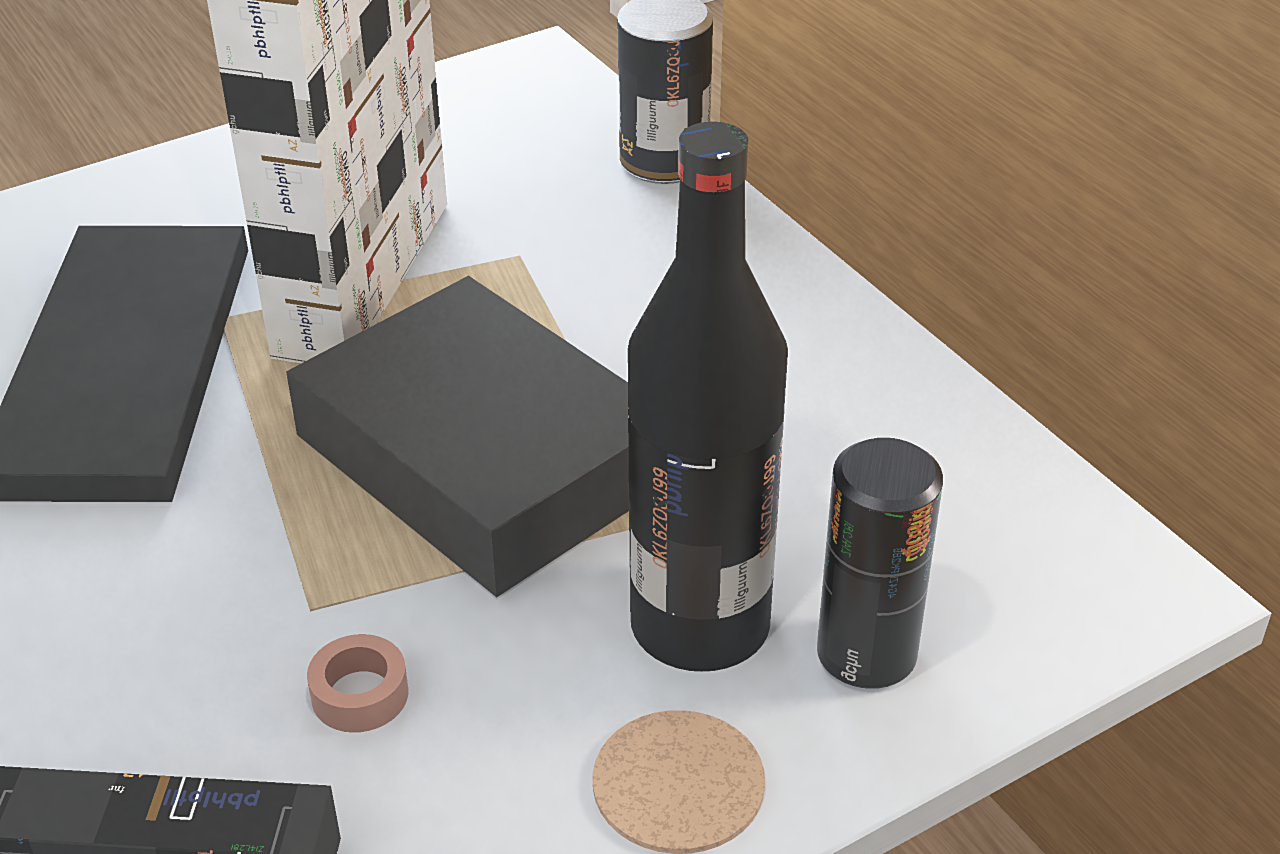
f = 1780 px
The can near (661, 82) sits 1.230 m from the camera.
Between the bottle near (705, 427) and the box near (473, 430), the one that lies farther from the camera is the box.
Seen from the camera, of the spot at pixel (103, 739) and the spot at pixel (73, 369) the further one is the spot at pixel (73, 369).
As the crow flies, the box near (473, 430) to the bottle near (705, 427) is 0.217 m.
